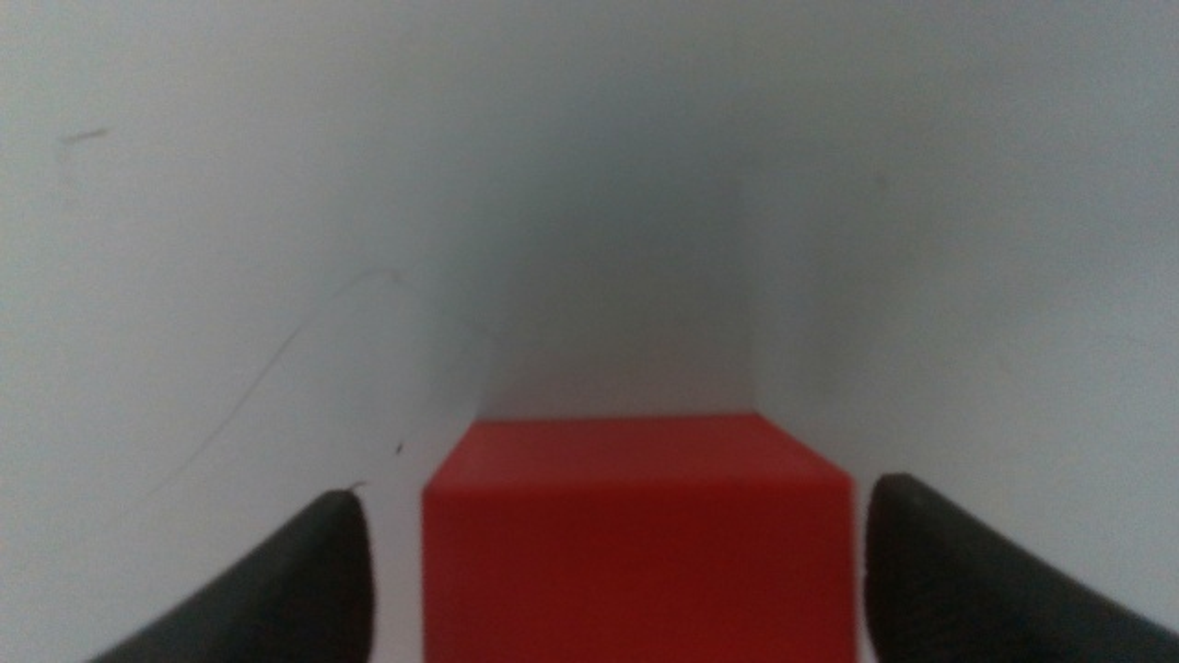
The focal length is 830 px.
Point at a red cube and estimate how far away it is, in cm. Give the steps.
Position in the image: (636, 540)
Edges: (424, 538), (852, 538)
Apparent size = 852 - 424 = 428 px
Physical size ≈ 6.0 cm
Distance = focal length · physical size / apparent size = 830 · 6.0 / 428 = 11.6 cm
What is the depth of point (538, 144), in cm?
15.6
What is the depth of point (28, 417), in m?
0.153
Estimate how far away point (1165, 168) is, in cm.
16.3
